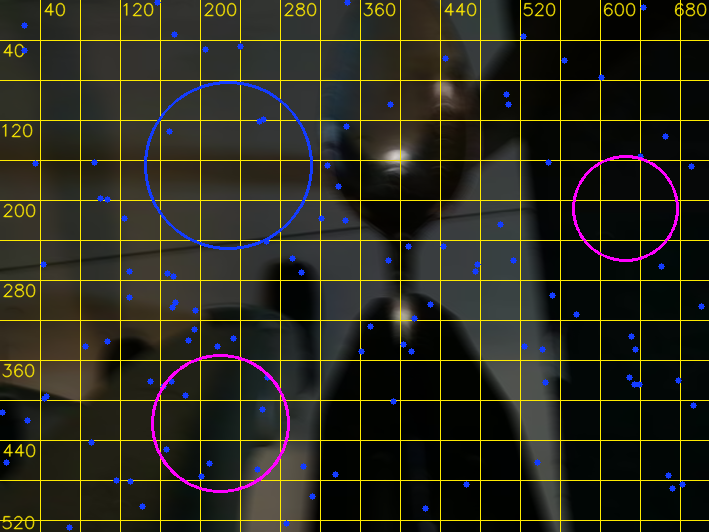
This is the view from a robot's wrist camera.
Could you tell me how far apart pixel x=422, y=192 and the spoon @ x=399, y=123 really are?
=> Roughly 0.7 inches
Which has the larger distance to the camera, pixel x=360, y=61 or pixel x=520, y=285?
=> Pixel x=520, y=285
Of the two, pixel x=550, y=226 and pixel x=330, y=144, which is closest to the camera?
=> Pixel x=330, y=144
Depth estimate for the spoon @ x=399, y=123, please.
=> Roughly 4.2 inches
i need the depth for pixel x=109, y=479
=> Roughly 5.3 inches
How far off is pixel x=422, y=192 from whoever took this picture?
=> Roughly 4.2 inches
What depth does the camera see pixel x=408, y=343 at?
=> Roughly 3.4 inches
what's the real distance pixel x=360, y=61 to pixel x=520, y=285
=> Roughly 23.4 inches
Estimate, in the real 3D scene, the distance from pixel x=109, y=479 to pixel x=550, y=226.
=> Roughly 24.9 inches
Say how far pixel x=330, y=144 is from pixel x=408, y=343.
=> Roughly 2.1 inches
